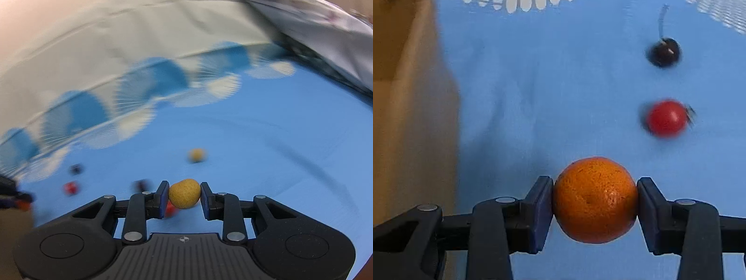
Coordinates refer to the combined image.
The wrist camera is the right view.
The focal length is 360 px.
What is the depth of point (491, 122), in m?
0.276
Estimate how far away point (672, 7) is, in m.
0.360
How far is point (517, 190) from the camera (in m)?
0.253
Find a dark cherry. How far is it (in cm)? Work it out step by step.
Location: (664, 50)
Edges: (652, 64), (678, 44)
Span in pixels = √((678 − 652)² + (64 − 44)²) = 33 px
Real span ≈ 3.0 cm
Depth = focal length × real span / span in pixels = 360 × 3.0 / 33 = 32.7 cm
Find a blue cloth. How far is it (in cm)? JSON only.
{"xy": [559, 84], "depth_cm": 30.0}
